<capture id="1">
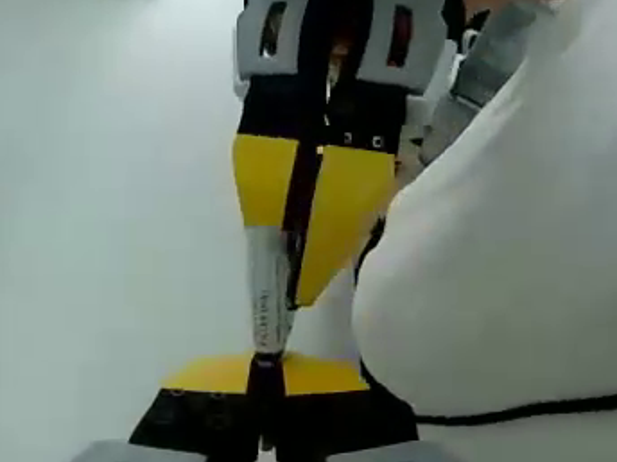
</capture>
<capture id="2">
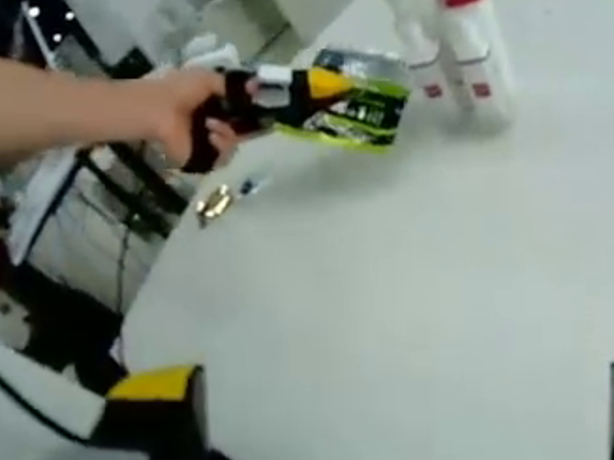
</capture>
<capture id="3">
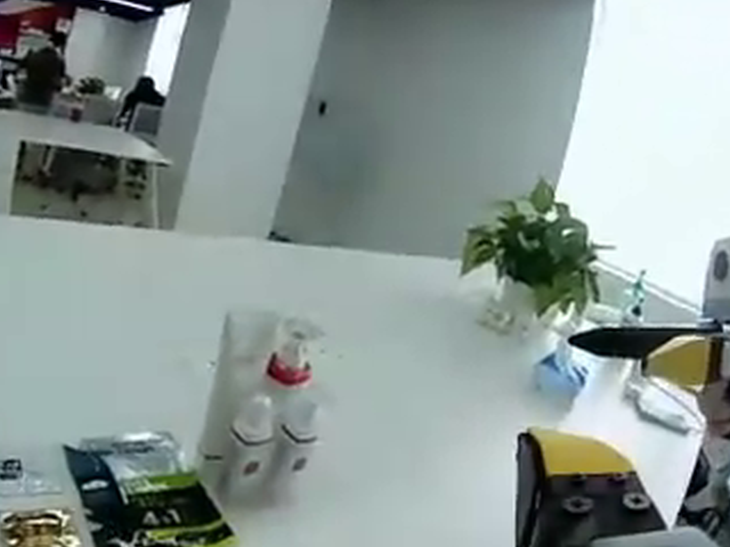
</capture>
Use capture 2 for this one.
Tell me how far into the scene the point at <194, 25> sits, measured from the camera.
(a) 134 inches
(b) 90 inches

(a)

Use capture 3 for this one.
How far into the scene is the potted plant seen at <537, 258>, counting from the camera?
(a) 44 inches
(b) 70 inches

(a)

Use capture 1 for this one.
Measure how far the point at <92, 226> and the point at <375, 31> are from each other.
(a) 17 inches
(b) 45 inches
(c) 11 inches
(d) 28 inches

(c)

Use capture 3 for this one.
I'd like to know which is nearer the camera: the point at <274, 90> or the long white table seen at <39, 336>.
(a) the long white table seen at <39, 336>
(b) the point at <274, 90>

(a)

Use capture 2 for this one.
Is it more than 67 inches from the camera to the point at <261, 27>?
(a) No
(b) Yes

(b)

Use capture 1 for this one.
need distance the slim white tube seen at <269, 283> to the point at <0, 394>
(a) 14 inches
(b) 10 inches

(b)

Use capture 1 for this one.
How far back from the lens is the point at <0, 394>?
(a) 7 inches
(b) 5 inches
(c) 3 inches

(a)

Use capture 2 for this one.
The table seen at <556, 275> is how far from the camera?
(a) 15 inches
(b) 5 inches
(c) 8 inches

(c)

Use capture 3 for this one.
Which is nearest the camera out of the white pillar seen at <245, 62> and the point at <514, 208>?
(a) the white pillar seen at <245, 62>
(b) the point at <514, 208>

(b)

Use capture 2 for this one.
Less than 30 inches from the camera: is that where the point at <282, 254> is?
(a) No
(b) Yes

(b)

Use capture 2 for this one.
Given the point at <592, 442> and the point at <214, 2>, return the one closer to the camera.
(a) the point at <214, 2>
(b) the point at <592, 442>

(b)

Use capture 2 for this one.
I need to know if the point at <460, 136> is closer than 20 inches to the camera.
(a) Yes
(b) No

(a)

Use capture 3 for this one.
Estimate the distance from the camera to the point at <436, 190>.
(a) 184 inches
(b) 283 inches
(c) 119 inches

(c)

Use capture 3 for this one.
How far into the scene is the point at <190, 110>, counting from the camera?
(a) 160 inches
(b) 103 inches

(b)

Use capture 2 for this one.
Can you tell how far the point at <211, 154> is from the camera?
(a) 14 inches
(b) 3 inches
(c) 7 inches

(a)

